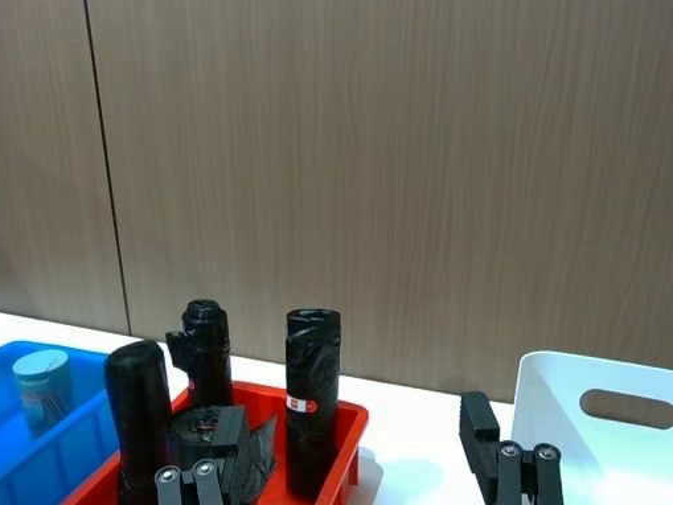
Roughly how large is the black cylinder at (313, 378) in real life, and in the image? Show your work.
Actual size: about 16.2 cm
Endpoints: (313, 310), (313, 497)
Size in the image = 497 - 310 = 187 px
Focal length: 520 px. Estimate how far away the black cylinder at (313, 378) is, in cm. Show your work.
Depth = focal length * actual size / size in the image = 520 * 16.2 / 187 = 45.0 cm
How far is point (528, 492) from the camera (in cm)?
13.6
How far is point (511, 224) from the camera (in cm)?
53.8
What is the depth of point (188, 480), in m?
0.134
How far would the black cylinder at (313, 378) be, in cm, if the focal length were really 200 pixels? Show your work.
Depth = focal length * actual size / size in the image = 200 * 16.2 / 187 = 17.3 cm
